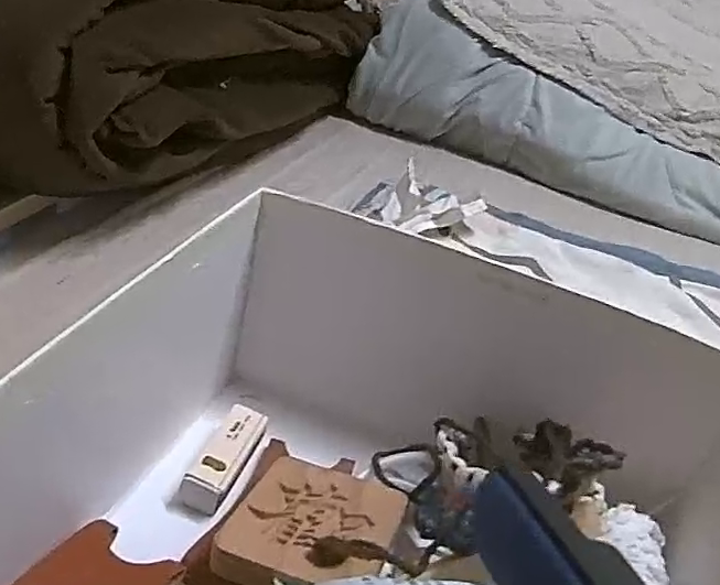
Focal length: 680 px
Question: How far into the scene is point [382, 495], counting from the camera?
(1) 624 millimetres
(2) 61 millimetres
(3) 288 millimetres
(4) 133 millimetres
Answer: (3)

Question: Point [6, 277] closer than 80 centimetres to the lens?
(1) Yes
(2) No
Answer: (1)

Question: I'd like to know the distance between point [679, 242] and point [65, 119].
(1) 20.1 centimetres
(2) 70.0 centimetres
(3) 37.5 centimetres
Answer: (2)

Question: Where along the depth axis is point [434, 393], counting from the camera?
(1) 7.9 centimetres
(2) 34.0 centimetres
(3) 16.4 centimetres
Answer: (2)

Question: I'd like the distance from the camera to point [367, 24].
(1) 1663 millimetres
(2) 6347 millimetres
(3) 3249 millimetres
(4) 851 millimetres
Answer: (4)

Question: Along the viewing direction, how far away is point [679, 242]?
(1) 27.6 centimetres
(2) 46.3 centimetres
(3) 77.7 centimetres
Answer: (3)

